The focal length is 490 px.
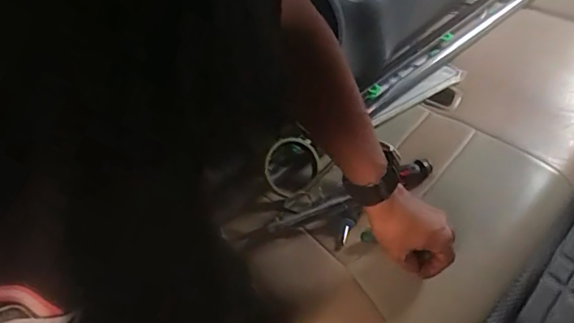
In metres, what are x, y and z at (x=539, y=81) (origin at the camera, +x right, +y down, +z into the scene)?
(0.442, -0.140, 0.857)

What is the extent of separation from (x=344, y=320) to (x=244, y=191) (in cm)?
25.8

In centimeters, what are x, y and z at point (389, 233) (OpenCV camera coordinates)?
(10.9, 7.6, 51.9)

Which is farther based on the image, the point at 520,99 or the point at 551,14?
the point at 551,14

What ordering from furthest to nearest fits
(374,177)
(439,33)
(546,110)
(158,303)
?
(439,33) → (546,110) → (374,177) → (158,303)

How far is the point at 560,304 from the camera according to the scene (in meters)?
0.986

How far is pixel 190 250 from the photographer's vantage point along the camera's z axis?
1.405 ft

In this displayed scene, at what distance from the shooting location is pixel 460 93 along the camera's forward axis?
2.807ft

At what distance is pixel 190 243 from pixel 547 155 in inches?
22.49

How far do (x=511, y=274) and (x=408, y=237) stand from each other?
33.9 cm

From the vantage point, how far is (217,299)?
0.428 m

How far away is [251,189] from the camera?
74.7cm

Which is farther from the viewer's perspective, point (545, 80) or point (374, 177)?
point (545, 80)

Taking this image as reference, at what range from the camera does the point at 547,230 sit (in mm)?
760

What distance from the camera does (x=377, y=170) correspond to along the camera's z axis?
18.71 inches

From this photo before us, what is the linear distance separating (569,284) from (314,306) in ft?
2.274

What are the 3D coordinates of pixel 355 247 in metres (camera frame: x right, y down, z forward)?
(0.089, 0.113, 0.640)

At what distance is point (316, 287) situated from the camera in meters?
0.601

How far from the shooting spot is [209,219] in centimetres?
42.8

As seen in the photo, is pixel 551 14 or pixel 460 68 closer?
pixel 460 68

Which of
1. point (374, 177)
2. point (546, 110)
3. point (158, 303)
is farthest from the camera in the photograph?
point (546, 110)

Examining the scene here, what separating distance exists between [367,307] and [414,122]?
364 mm

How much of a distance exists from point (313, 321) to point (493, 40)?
2.286 feet
